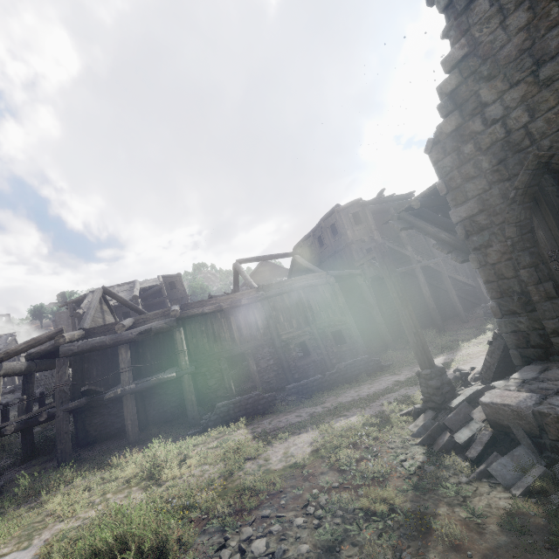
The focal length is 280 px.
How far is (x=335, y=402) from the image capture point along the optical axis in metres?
9.66

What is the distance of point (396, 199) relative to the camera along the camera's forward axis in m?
21.5

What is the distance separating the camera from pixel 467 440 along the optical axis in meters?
5.39

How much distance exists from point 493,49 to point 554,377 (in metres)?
6.72

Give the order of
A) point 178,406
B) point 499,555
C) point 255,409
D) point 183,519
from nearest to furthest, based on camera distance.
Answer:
point 499,555, point 183,519, point 255,409, point 178,406

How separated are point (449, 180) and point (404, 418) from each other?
6.39 metres

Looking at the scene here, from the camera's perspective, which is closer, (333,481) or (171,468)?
(333,481)

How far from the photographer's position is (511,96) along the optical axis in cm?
573

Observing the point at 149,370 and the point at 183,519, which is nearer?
the point at 183,519

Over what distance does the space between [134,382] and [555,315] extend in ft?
46.5

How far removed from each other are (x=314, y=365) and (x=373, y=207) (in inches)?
485

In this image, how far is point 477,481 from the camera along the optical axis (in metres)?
4.59

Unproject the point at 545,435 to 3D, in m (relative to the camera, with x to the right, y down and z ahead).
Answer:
(4.30, 2.52, 4.52)

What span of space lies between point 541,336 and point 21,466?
18.2 meters

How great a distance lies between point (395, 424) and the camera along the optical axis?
7.38 m

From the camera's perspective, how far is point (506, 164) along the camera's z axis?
19.9 feet

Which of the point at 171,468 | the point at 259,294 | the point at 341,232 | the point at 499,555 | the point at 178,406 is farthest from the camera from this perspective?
the point at 341,232

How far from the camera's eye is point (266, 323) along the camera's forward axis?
52.4 feet

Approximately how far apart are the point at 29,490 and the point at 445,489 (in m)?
10.1

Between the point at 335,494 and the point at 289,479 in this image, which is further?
the point at 289,479

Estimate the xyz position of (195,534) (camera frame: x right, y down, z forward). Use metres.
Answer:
(-1.47, 4.47, 4.89)

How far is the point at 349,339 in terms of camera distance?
17.1 metres

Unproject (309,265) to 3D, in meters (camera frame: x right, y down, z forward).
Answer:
(2.13, -0.96, 19.78)
